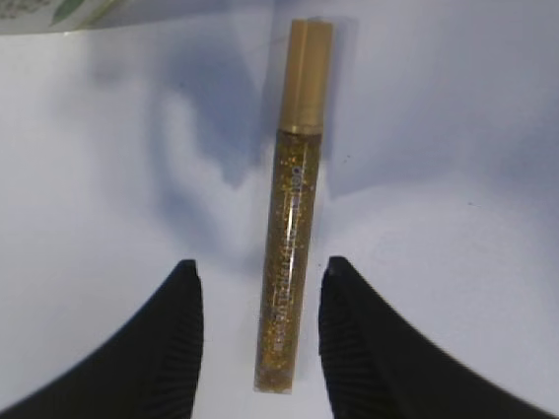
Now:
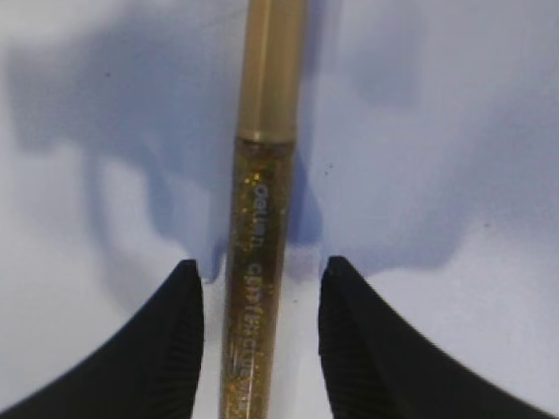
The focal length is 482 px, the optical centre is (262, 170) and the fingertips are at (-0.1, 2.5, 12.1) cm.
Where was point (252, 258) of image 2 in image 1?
[288, 224]
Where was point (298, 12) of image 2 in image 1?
[326, 40]
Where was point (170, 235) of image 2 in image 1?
[227, 205]
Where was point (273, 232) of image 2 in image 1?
[304, 202]
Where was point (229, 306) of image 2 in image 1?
[267, 263]
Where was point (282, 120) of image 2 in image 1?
[313, 117]
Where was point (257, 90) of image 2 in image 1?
[295, 95]
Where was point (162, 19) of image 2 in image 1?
[225, 42]
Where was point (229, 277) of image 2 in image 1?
[269, 237]
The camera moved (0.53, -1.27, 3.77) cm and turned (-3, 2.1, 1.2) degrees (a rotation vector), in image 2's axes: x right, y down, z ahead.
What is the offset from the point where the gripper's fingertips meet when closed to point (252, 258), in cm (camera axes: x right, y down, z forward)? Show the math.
Match in image 1: (288, 224)
Lens distortion: small
Corrected for the turn = (288, 224) rotated by (3, -2.1, -1.2) degrees = (271, 198)
Shift in y = 198 - 258 = -60 px
Pixels from centre = 198 - 170 = 28 px
Depth = (focal length * move down - pixels from centre * move ahead) / shift = (482 * (-1.27) - 28 * 3.77) / (-60) = (-612.14 - 105.56) / (-60) = -717.7 / (-60) = 12.0 cm
Right of the camera = (x - centre x) * depth / focal length = (252 - 262) * 12.0 / 482 = -0.2 cm
Down from the camera = (y - centre y) * depth / focal length = (258 - 170) * 12.0 / 482 = 2.2 cm
From the fingertips = (right, down, depth) - fingertips = (-0.2, 2.2, 12.0) - (-0.1, 2.5, 12.1) = (-0.1, -0.3, -0.1) cm
Is that point where the fingertips would close? yes
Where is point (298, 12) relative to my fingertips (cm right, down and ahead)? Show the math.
Match in image 1: (326, 40)
Lens distortion: small
Corrected for the turn = (326, 40) rotated by (3, -2.1, -1.2) degrees = (306, 12)
Shift in x = 306 - 298 = 8 px, too small to triangulate
Depth ~ 10.2 cm
Right of the camera = (x - centre x) * depth / focal length = (298 - 262) * 10.2 / 482 = 0.8 cm
Down from the camera = (y - centre y) * depth / focal length = (12 - 170) * 10.2 / 482 = -3.3 cm
From the fingertips = (right, down, depth) - fingertips = (0.8, -3.3, 10.2) - (-0.1, 2.5, 12.1) = (0.9, -5.8, -1.9) cm
Is that point where the fingertips would close? no
